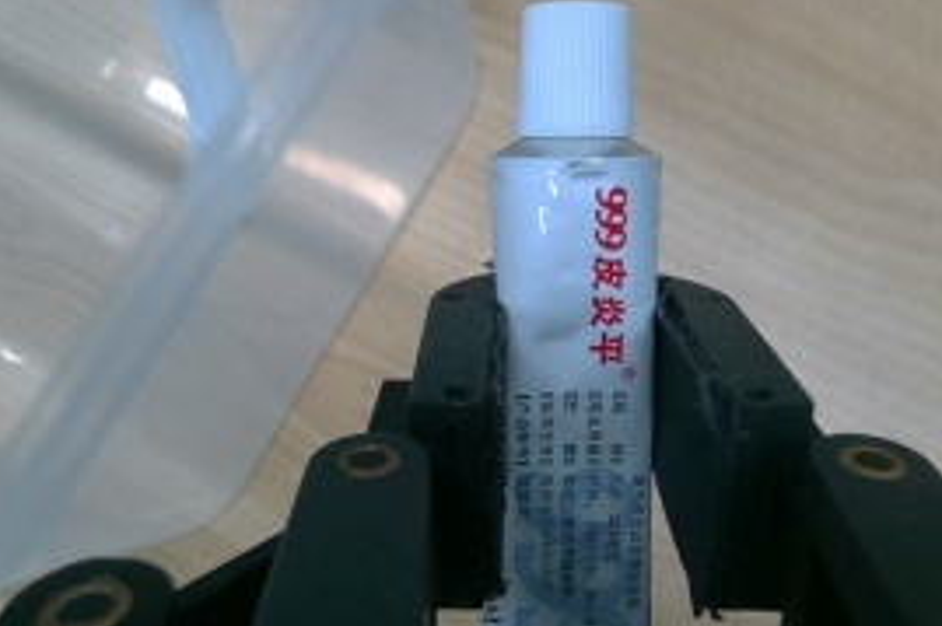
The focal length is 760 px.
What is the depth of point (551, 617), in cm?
9.4
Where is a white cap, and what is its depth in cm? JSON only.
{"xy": [576, 33], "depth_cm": 9.4}
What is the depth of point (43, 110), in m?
0.234
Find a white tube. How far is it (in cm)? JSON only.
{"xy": [576, 176], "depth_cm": 9.1}
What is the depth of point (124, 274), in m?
0.221
